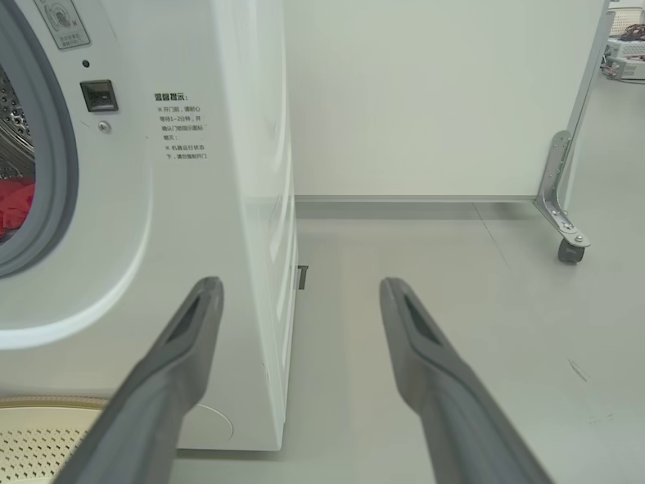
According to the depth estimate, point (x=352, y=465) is 50.9 centimetres from the camera.
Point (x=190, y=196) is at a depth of 30.2 centimetres.
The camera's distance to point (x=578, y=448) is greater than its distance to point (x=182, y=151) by 25.1 centimetres.
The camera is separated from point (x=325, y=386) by 62.3 centimetres.
